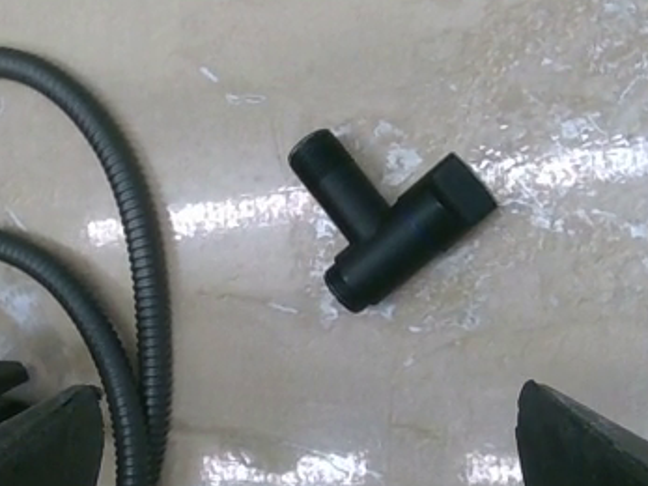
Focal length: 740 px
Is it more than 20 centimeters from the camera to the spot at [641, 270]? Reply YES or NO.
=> YES
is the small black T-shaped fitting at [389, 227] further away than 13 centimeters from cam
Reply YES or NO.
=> YES
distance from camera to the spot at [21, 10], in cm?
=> 33.3 centimeters
